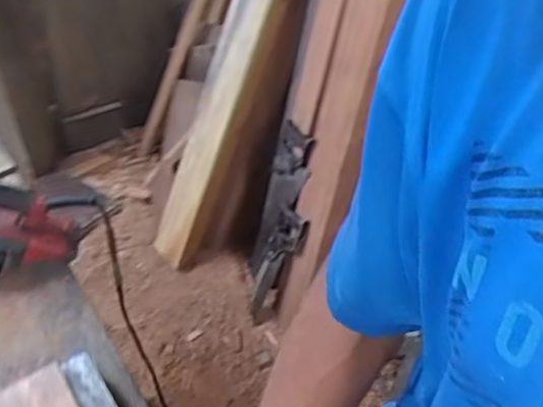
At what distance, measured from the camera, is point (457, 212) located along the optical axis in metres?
0.275

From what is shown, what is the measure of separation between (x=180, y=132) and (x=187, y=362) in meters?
0.865

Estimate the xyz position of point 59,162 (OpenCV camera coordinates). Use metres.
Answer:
(-0.629, -0.120, 1.960)

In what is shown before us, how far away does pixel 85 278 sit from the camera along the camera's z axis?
1621mm

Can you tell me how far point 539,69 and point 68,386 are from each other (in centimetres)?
71.9

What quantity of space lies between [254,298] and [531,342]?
131.7 cm

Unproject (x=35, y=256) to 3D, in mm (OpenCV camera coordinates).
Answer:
(-348, 79, 969)

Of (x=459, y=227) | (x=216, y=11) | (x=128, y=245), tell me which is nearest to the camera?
(x=459, y=227)

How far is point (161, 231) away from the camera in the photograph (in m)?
1.711

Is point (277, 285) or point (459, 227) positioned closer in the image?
point (459, 227)

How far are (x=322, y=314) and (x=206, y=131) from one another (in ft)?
3.777

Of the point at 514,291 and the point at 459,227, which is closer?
the point at 514,291

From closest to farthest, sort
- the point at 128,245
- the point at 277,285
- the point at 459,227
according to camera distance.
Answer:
the point at 459,227
the point at 277,285
the point at 128,245

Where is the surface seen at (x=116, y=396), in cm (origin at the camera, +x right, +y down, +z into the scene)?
(-19.5, 24.3, 82.1)

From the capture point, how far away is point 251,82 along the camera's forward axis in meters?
1.511

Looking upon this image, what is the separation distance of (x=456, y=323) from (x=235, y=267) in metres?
1.355

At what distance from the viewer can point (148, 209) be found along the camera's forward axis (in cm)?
181.9

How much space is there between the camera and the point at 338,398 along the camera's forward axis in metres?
0.469

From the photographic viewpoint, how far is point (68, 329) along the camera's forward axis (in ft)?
2.988

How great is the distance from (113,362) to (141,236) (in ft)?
2.948

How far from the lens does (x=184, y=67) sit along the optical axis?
2028 millimetres

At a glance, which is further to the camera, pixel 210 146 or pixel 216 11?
pixel 216 11

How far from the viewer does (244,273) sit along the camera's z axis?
1.640 m
